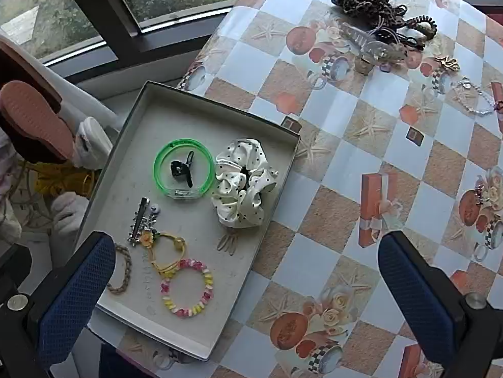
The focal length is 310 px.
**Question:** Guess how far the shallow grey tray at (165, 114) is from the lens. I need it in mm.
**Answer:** Its depth is about 412 mm.

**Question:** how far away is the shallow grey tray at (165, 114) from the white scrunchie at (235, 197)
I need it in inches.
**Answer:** approx 6.1 in

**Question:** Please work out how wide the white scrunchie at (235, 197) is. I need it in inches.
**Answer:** Just about 2.6 in.

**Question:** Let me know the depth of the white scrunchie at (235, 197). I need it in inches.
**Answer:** 13.6 in, roughly.

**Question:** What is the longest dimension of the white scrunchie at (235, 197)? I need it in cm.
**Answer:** I'd guess 10.4 cm.

